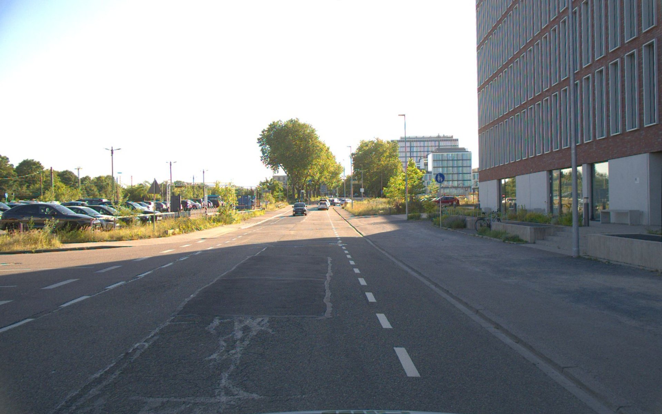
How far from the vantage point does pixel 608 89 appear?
24.1 meters

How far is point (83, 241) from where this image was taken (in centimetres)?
2611

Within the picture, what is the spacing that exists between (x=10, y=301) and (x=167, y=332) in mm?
5295

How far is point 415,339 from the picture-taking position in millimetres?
6627

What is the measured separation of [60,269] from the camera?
15.7m

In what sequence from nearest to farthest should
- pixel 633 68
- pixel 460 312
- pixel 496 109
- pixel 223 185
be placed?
pixel 460 312 < pixel 633 68 < pixel 496 109 < pixel 223 185

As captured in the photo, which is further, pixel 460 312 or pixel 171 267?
pixel 171 267

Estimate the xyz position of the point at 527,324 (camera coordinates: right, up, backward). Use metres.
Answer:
(2.50, -1.51, -7.28)

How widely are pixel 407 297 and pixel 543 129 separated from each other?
25614 mm

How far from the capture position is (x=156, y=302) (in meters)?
9.07

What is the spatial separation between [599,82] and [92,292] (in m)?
22.8

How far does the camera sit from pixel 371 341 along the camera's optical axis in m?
6.42

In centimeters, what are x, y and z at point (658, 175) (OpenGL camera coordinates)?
(1205, 102, -2084)

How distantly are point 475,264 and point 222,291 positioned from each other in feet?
25.5

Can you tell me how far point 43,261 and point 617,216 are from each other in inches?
873

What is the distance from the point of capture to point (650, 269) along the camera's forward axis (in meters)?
12.5

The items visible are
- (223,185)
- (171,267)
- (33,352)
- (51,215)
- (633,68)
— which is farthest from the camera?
(223,185)

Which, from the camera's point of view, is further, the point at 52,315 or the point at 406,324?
the point at 52,315

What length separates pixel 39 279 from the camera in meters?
13.5

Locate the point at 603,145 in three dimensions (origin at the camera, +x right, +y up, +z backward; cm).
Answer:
(1184, 245, -2470)

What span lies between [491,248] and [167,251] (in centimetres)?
1190

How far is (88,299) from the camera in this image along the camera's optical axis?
9895mm
